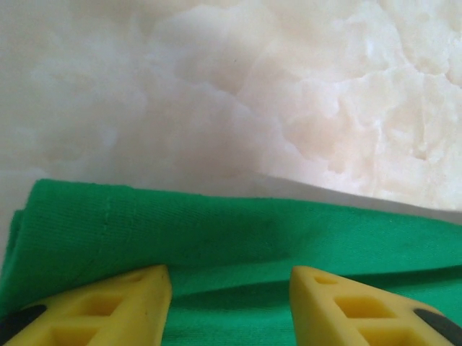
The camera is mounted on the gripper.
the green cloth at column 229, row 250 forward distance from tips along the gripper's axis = 0.8 centimetres
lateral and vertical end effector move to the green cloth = Right by 0.0 centimetres and up by 0.5 centimetres
